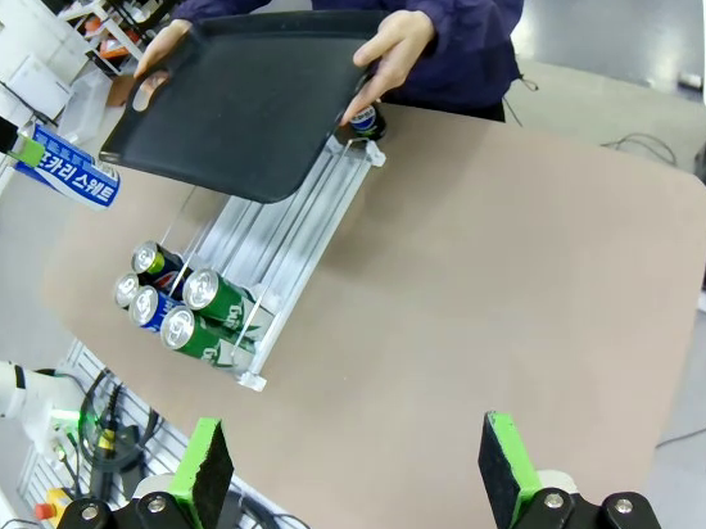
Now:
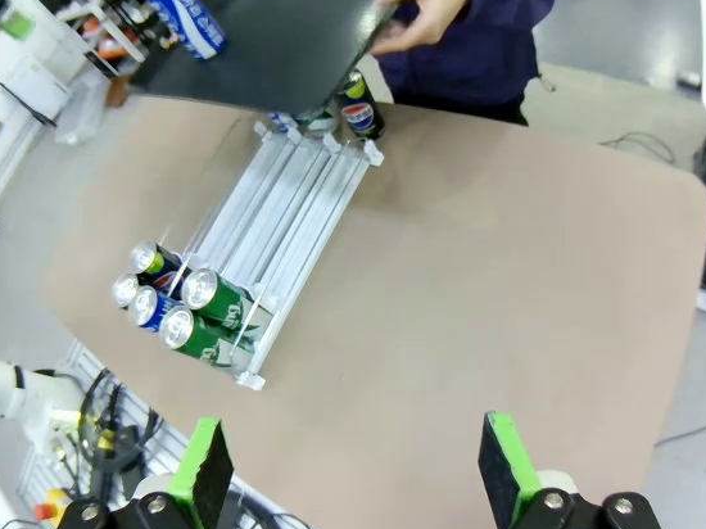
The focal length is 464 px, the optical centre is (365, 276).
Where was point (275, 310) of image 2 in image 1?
[276, 310]
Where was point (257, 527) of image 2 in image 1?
[257, 527]
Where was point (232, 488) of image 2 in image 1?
[233, 488]
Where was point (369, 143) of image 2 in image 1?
[370, 143]
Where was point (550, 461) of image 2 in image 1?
[549, 461]
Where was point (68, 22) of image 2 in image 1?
[70, 22]
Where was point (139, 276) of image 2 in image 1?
[140, 276]
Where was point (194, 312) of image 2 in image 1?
[195, 312]
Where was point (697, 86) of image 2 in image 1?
[699, 88]
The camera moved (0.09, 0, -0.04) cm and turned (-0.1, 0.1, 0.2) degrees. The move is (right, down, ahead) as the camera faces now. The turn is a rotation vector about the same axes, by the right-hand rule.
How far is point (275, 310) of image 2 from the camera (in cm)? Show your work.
In image 1: (276, 310)
Lens distortion: small
With the camera's turn undone = (276, 310) rotated by (0.1, -0.1, -0.2) degrees = (275, 310)
Shift in x = 275 − 275 = 0 px, too small to triangulate
Depth by eye ≈ 61.9 cm
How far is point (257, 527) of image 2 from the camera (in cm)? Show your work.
In image 1: (257, 527)
Lens distortion: too large to triangulate
Depth by eye ≈ 66.4 cm
